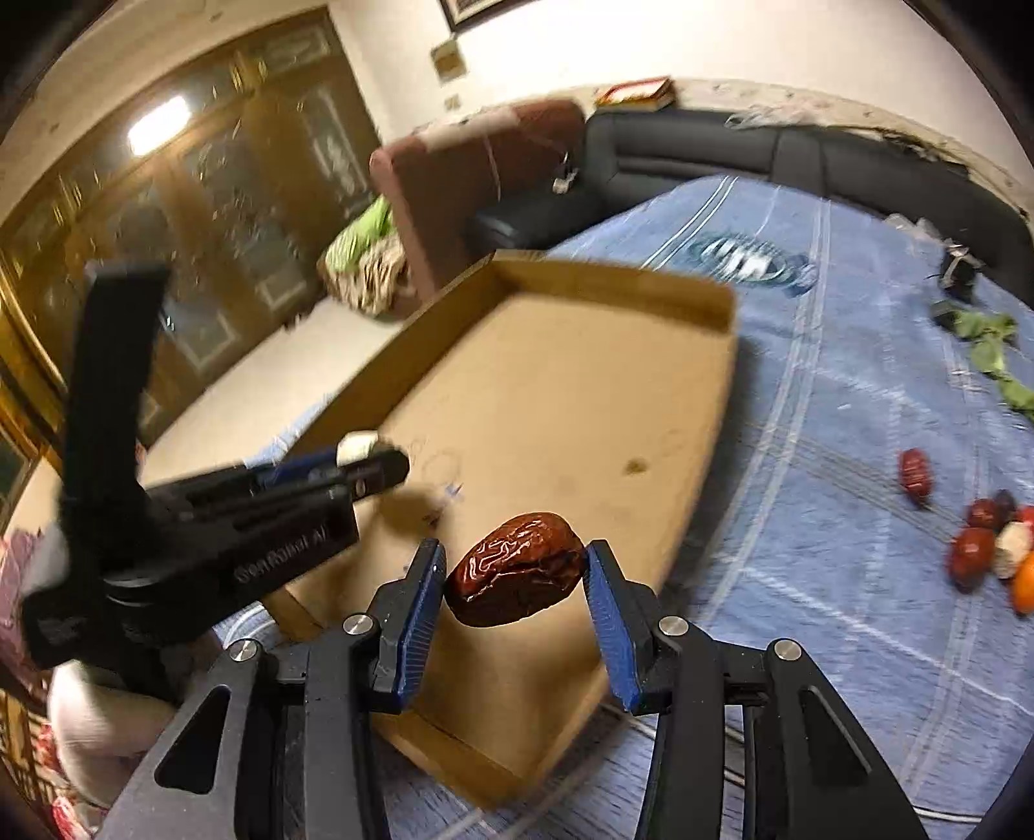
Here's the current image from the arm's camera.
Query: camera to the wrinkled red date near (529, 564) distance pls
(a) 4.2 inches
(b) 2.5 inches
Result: (a)
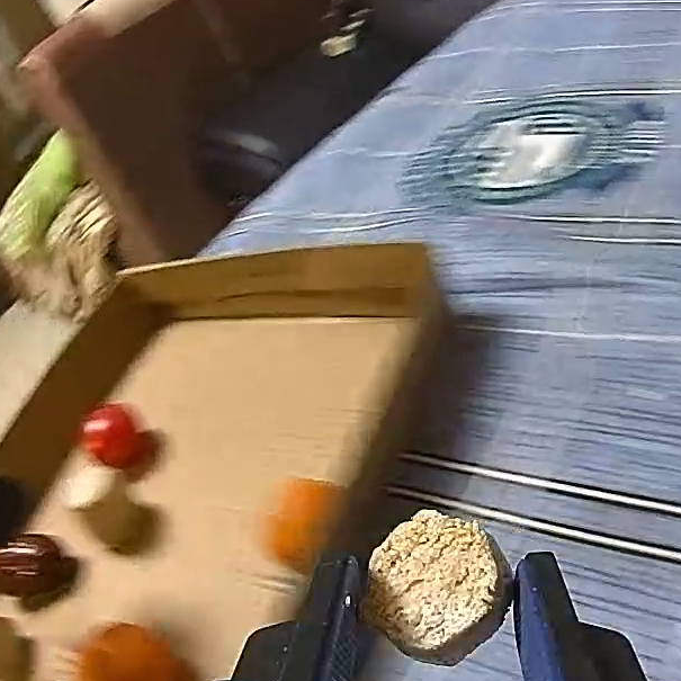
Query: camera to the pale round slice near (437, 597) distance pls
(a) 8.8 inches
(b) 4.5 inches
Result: (b)
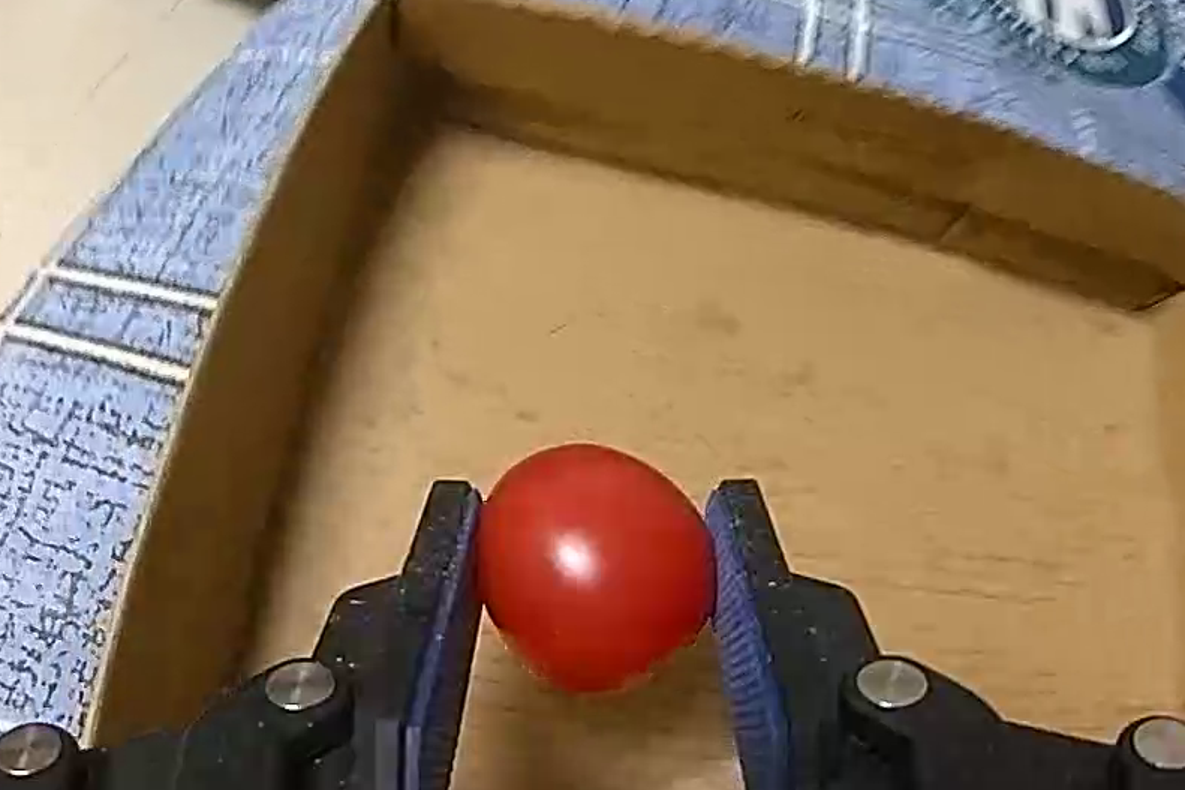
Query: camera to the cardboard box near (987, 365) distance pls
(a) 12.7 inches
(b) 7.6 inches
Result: (b)
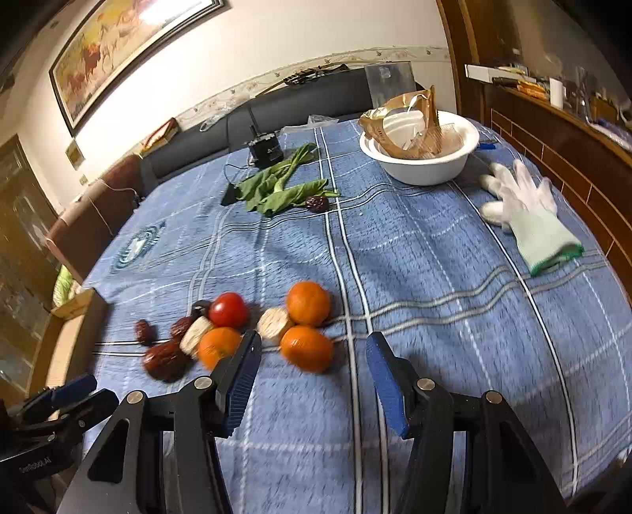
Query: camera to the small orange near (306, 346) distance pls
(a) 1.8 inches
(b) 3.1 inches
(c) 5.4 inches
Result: (c)
